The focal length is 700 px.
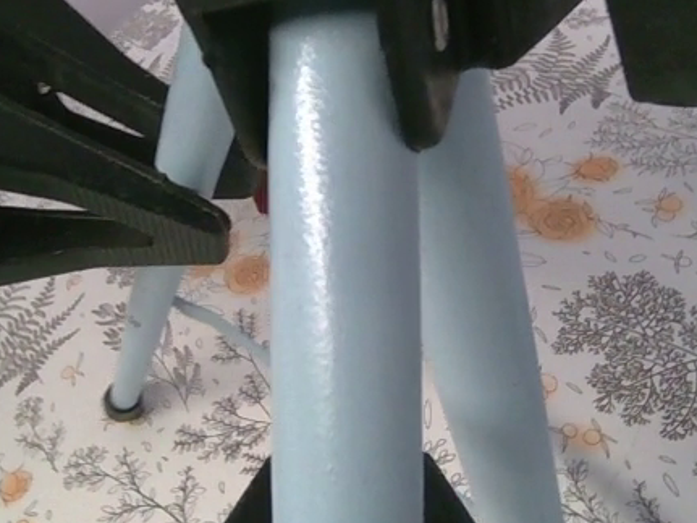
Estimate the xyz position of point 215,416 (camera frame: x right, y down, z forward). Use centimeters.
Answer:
(-6.5, 7.6, 34.1)

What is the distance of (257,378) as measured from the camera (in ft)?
1.146

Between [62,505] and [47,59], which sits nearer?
[47,59]

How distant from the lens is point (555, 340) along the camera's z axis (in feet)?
1.026

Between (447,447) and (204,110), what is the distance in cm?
20.9

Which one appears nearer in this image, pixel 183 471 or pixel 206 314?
pixel 183 471

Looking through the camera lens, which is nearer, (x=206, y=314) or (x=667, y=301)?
(x=667, y=301)

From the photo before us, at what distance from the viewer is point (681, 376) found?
285 millimetres

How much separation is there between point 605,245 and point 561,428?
0.099 metres

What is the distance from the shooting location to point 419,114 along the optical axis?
0.188ft

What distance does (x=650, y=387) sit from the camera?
0.285 meters

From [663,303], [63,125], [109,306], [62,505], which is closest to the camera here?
[63,125]

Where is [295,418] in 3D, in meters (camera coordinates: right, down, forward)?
(-0.004, 0.012, 0.055)

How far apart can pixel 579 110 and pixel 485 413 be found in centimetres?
31.8

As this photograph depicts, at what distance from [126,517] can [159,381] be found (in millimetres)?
72

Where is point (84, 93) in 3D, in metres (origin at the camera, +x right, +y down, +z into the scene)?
(-0.053, -0.034, 0.137)

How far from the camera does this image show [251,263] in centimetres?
40.4

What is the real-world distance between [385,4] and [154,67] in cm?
58.8

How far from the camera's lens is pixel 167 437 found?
13.45 inches

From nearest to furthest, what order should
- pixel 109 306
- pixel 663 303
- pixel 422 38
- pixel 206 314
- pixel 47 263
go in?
pixel 422 38 < pixel 47 263 < pixel 663 303 < pixel 206 314 < pixel 109 306

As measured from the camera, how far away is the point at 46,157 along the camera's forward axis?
0.129 m

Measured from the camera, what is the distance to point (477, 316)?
0.377ft

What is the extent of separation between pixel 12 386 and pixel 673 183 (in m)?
0.377
